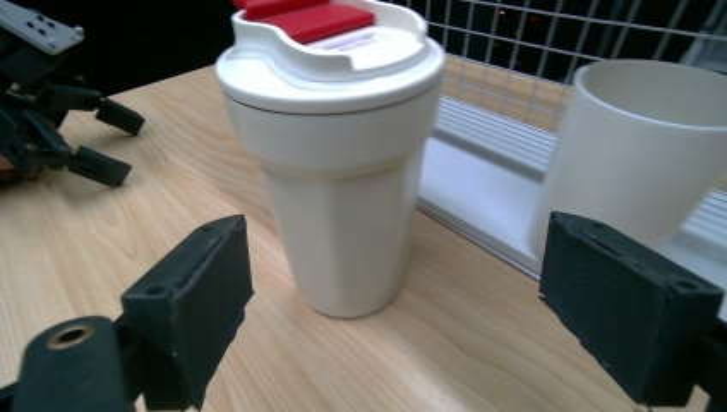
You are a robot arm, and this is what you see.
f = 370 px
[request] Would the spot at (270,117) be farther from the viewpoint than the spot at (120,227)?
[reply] Nope.
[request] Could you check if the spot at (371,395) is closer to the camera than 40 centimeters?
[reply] Yep.
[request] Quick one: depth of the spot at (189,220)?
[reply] 29.1 centimeters.
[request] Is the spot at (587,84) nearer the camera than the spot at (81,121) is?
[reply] Yep.
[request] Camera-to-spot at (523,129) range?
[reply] 34.3 centimeters.
